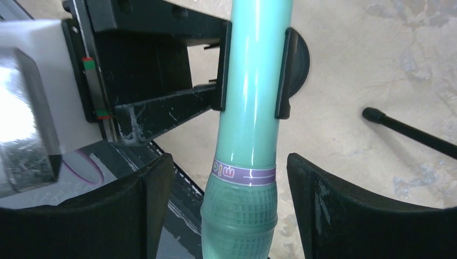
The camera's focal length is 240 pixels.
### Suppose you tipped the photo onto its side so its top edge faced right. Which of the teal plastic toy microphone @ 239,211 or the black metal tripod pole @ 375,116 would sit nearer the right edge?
the black metal tripod pole

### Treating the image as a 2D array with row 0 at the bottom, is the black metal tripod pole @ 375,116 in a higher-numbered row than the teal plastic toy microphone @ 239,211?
yes

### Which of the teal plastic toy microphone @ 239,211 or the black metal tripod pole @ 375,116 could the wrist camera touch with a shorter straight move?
the teal plastic toy microphone

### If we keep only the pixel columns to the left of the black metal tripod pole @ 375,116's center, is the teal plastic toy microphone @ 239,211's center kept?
yes

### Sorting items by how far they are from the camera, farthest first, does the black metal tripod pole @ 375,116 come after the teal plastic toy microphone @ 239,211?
no

